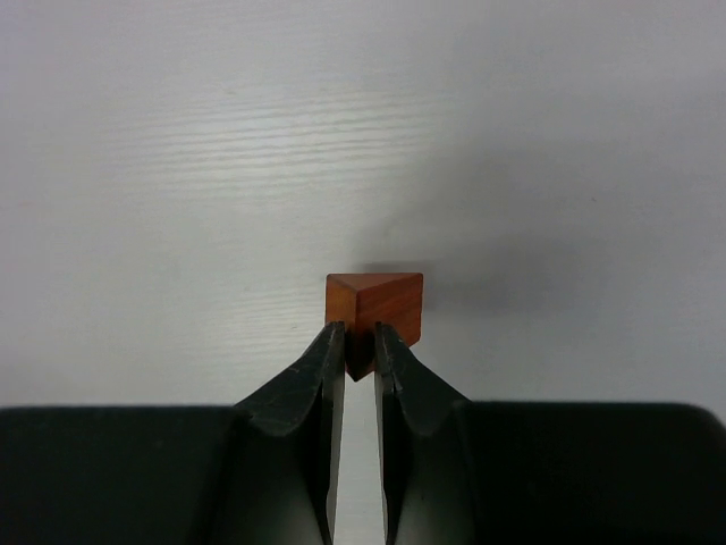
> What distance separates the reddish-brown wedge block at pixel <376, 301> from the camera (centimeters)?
Its depth is about 14.2 centimeters.
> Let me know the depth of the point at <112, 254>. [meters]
The point at <112, 254> sits about 0.211 meters away.
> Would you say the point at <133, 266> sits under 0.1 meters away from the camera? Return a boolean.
false
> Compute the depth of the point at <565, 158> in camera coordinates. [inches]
7.2 inches or so.
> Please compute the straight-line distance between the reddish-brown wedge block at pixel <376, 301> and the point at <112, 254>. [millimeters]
141 millimeters or so.
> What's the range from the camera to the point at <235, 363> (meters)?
0.218 meters, roughly.
